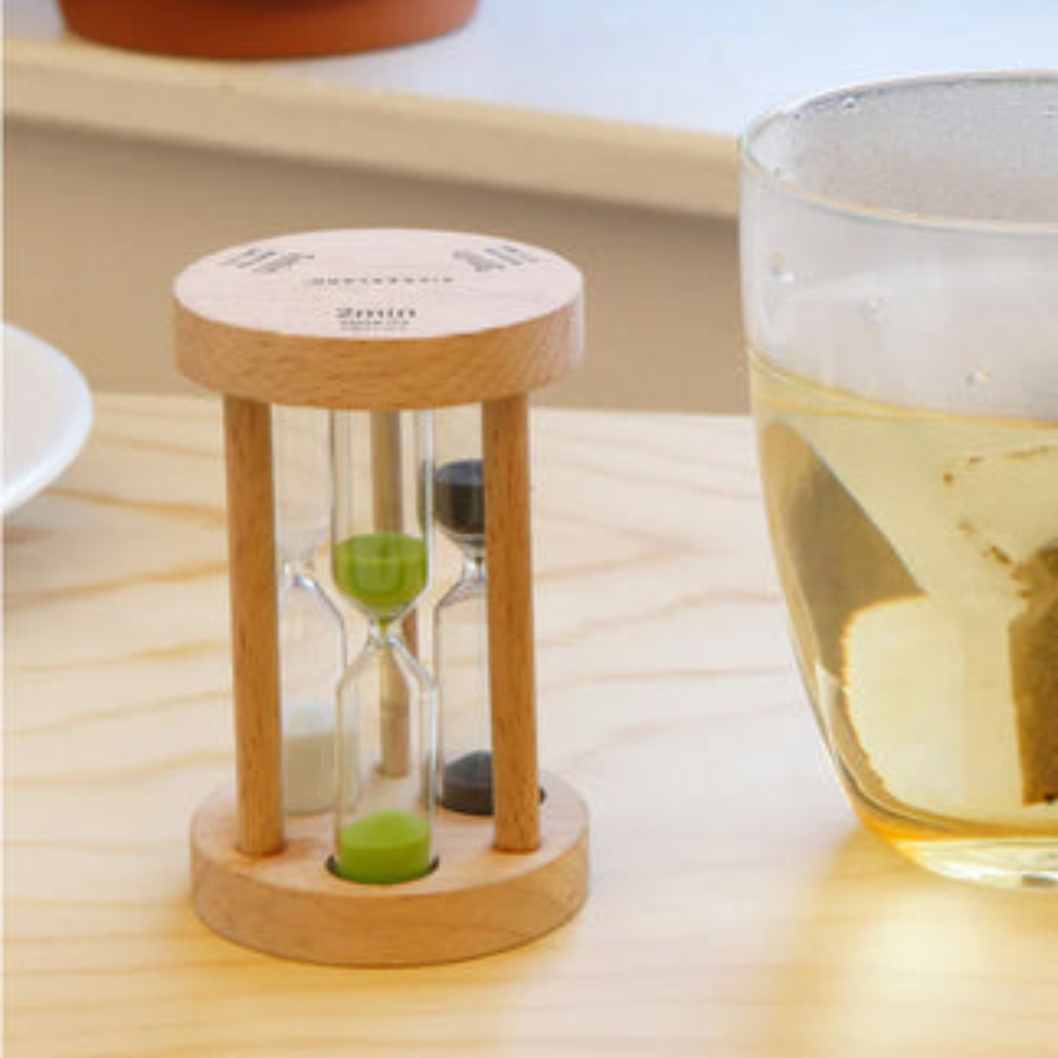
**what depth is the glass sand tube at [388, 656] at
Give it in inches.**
24.1 inches

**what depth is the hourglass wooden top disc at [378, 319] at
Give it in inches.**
22.9 inches

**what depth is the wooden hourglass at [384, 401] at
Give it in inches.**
22.7 inches

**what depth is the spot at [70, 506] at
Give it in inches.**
29.8 inches

